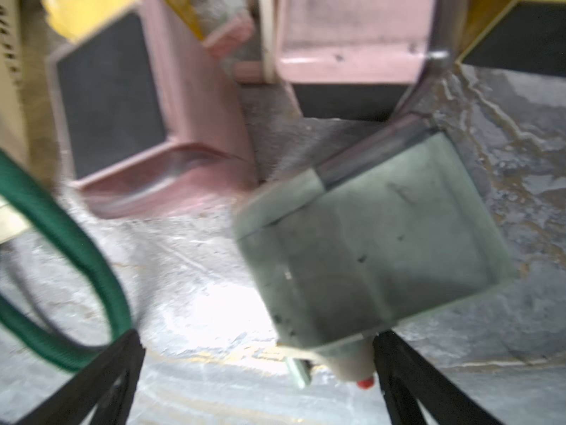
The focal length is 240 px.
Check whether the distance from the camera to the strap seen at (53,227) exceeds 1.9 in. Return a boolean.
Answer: true
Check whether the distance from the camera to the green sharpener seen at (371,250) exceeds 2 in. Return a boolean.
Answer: true
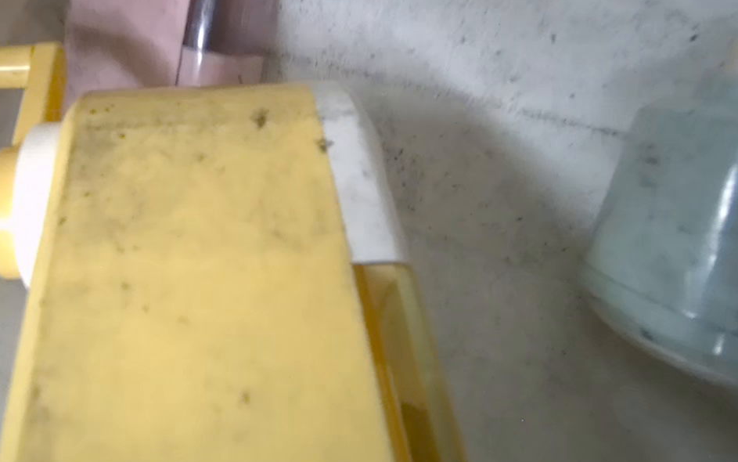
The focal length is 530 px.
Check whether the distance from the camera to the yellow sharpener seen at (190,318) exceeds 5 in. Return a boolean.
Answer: false
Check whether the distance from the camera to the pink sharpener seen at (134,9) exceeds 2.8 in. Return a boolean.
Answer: true
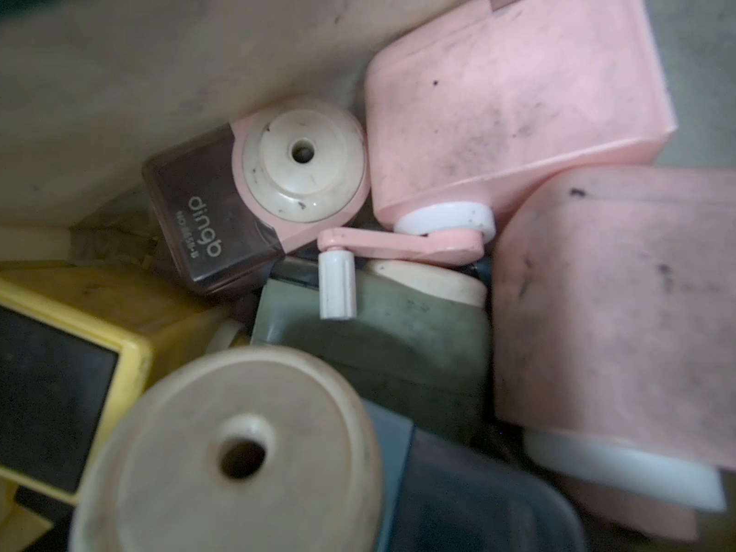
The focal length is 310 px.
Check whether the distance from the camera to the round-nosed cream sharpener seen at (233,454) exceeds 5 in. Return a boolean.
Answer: false
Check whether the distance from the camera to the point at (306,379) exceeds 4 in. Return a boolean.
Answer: false
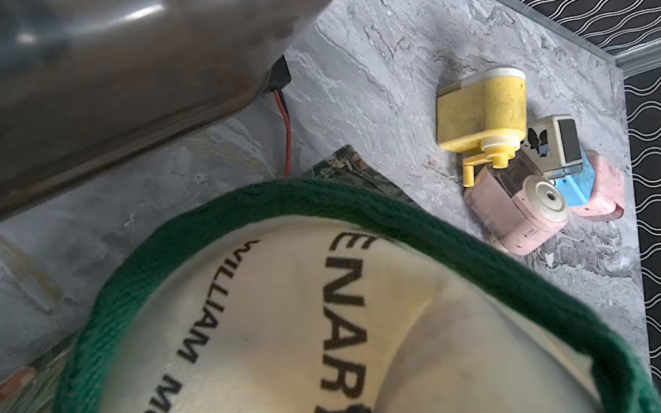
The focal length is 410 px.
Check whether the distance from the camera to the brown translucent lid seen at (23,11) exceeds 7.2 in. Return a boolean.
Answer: false
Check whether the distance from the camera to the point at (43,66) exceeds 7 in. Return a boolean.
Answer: false
